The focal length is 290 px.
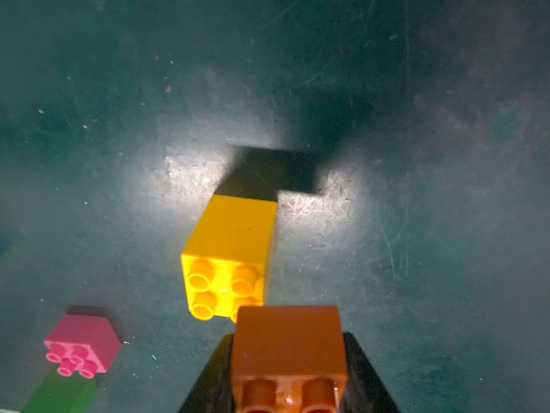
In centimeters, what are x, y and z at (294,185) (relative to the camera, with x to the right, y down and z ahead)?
(0.9, -0.9, 13.3)

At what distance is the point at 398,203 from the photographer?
13.1 cm

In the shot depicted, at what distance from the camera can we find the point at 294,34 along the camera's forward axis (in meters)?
0.100

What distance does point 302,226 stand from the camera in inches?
5.71

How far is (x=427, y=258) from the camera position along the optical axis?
14.7 centimetres

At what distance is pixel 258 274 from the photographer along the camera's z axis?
0.109 meters

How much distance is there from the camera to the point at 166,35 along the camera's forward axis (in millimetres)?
105

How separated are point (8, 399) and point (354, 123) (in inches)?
16.59

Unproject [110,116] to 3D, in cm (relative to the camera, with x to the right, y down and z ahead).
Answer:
(-7.3, -3.7, 12.6)

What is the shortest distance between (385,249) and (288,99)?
8.6cm

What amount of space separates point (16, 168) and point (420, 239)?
20.7 cm

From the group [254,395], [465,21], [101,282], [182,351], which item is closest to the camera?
[254,395]

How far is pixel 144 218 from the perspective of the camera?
0.155m

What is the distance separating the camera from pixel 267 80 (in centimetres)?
11.0

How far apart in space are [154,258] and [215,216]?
67mm

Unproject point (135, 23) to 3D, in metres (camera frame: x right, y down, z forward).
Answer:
(-0.052, -0.064, 0.104)

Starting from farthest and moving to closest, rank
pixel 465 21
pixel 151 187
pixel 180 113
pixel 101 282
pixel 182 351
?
pixel 182 351 → pixel 101 282 → pixel 151 187 → pixel 180 113 → pixel 465 21

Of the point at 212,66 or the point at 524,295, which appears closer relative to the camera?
the point at 212,66

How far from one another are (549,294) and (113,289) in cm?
25.2

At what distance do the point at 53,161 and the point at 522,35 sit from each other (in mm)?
202

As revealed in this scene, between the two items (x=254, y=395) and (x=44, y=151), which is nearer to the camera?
(x=254, y=395)

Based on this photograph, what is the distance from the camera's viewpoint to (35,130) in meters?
0.134
